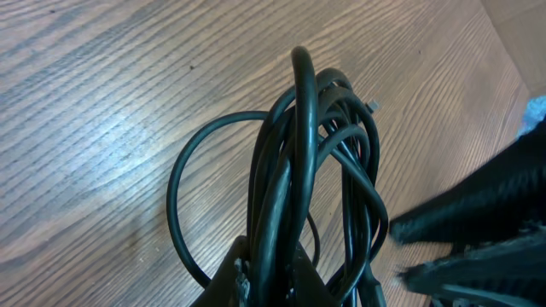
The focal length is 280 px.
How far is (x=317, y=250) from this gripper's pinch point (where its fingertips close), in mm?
209

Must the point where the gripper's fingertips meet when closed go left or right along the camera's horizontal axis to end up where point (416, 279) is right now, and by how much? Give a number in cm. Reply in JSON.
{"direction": "right", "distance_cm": 6.3}

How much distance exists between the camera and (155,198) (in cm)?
22.0

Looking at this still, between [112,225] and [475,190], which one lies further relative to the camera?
[112,225]

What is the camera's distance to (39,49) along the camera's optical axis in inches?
7.87

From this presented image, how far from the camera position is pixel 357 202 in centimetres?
14.0

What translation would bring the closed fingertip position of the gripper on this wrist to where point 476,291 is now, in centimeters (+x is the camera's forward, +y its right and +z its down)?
(2.3, 8.8, 2.5)

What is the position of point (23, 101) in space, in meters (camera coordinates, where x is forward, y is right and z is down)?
(0.190, -0.173, -0.036)

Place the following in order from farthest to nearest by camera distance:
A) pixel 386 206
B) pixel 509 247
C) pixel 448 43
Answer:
pixel 448 43
pixel 386 206
pixel 509 247

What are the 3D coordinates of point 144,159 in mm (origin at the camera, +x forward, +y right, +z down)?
(221, -104, 4)

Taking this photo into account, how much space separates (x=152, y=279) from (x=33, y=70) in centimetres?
17.4

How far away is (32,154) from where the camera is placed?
18.7 cm

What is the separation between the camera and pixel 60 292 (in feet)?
0.593

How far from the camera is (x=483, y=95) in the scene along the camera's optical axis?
0.557 meters

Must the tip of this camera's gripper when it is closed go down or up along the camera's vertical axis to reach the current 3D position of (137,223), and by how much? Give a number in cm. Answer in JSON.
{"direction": "down", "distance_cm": 2.0}

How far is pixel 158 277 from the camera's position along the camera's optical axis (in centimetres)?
21.1

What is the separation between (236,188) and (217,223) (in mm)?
36

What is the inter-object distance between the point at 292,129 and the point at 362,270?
0.092m

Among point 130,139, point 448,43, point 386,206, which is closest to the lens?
point 130,139

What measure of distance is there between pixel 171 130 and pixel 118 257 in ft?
0.345

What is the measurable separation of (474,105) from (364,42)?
0.297 meters

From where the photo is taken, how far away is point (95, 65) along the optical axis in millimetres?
216

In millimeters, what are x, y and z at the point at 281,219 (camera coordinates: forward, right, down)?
(77, 2, 18)

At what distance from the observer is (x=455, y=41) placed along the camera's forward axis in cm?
53.8

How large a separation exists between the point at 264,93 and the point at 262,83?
1.0cm

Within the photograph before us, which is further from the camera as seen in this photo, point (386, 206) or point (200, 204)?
point (386, 206)

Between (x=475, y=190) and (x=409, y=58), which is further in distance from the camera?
(x=409, y=58)
